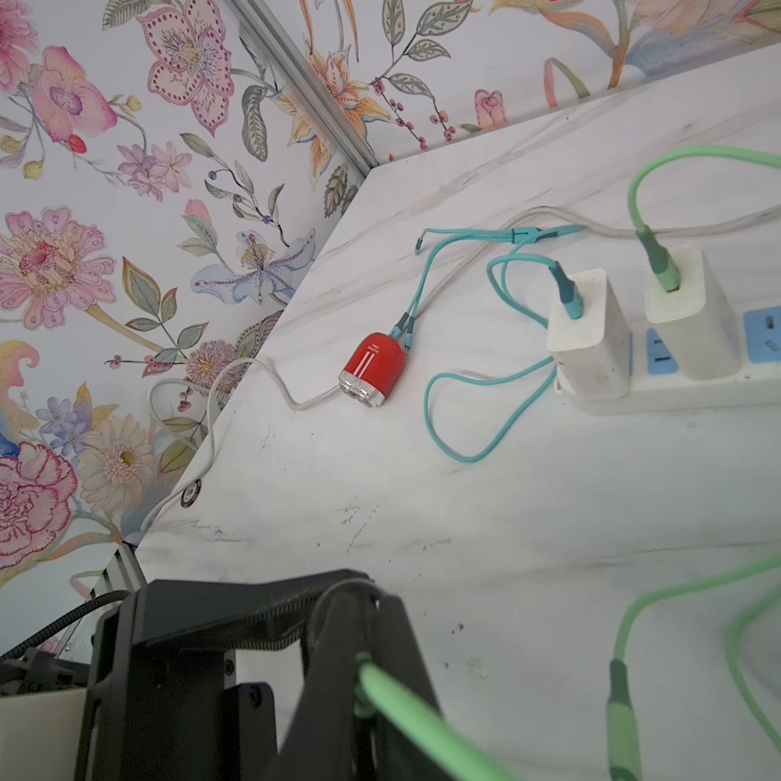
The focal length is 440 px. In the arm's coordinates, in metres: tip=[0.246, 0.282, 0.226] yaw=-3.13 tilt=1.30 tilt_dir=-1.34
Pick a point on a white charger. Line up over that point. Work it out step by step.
White charger: at (690, 321)
Spot straight below the gripper: (369, 629)
Offset right in the picture ≈ 0.103 m
Offset up in the picture ≈ 0.142 m
Picture right, in the arm's axes = (cos(yaw), sin(yaw)) = (cos(-3.13), sin(-3.13)) = (-1.000, -0.012)
Picture up, in the arm's axes = (-sin(yaw), cos(yaw)) = (0.012, -1.000)
Move = offset right × picture right + offset up × picture up = 0.103 × (-1.000, -0.012) + 0.142 × (0.012, -1.000) = (-0.101, -0.143) m
Goal = tip + move = (0.246, 0.282) + (-0.101, -0.143) = (0.145, 0.139) m
Distance to move = √((-0.101)² + (-0.143)²) = 0.175 m
Lined up before the move (within 0.02 m)? 0.175 ≥ 0.02, so no
